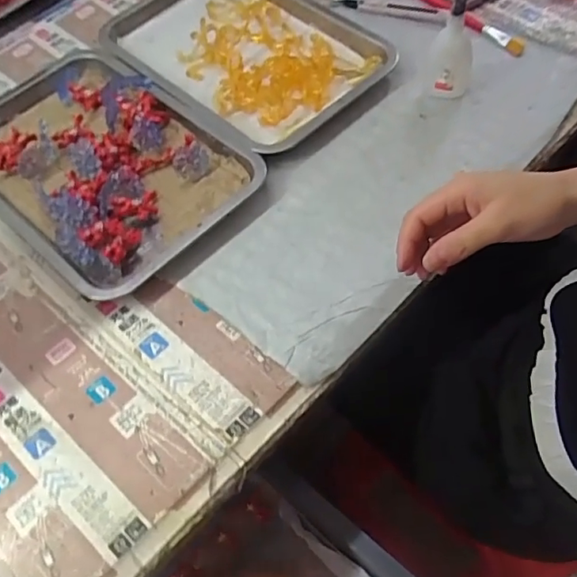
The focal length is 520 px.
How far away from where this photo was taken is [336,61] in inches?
23.93

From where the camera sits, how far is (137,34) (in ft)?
2.211

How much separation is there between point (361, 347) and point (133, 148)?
1.032ft

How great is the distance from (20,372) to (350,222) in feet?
1.040

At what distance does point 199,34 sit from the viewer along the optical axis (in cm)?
64.8

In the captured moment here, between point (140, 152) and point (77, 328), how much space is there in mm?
200

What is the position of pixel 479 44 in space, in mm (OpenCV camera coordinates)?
(217, -271, 619)

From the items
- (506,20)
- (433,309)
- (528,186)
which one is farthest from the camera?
(506,20)

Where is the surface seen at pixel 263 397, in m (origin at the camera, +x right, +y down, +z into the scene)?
(-0.020, 0.088, 0.402)

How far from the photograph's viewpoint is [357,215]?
1.641 ft

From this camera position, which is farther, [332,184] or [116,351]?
[332,184]

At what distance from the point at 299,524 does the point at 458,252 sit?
1.054ft

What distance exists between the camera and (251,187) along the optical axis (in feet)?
1.644

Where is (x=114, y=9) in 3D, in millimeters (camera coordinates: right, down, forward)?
(-225, -355, 731)

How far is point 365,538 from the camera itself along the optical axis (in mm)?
463

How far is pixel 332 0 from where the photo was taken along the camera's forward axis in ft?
2.284

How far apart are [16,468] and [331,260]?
1.004ft

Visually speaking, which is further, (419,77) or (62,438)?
(419,77)

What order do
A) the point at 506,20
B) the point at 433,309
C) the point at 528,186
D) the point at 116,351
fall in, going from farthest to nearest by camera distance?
the point at 506,20 → the point at 433,309 → the point at 116,351 → the point at 528,186

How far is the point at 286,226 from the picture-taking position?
0.495 metres

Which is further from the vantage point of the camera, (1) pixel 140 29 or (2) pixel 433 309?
(1) pixel 140 29

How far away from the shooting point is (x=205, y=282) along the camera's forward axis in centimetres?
46.8

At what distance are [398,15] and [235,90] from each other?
239 mm
